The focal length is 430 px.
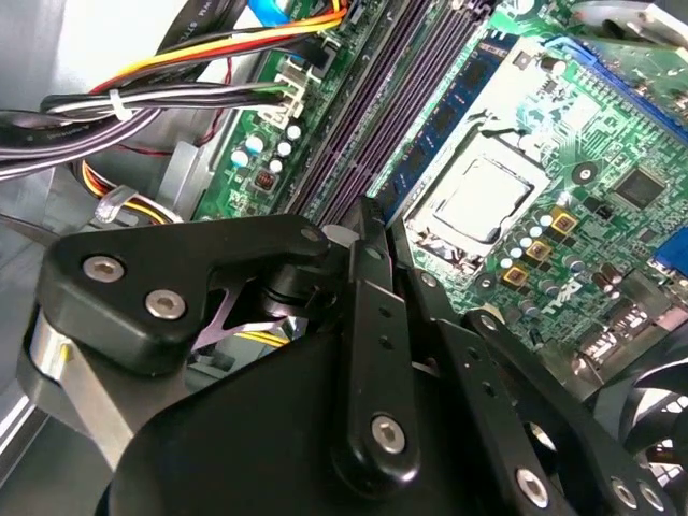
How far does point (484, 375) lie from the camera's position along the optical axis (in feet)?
0.286

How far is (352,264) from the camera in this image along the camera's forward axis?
113 mm

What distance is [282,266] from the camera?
0.105 metres

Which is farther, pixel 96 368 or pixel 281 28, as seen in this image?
pixel 281 28

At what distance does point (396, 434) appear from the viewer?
6.4cm

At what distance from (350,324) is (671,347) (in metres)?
0.186

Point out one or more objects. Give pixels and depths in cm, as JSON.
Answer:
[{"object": "CPU socket", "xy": [483, 200], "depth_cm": 20.7}]

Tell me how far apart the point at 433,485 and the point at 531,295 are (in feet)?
0.657

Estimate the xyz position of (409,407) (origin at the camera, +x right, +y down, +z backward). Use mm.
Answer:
(11, 25, -70)

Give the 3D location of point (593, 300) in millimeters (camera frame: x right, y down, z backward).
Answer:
(146, 26, -246)

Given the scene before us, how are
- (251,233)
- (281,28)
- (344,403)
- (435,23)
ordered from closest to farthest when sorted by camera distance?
(344,403) < (251,233) < (281,28) < (435,23)

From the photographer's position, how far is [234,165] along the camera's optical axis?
195 mm

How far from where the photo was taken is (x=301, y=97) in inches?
6.54

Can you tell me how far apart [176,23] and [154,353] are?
10.5 cm

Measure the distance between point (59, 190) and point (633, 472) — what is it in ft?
0.674

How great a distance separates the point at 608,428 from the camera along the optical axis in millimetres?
201

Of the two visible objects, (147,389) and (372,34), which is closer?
(147,389)

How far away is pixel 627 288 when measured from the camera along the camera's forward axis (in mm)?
237
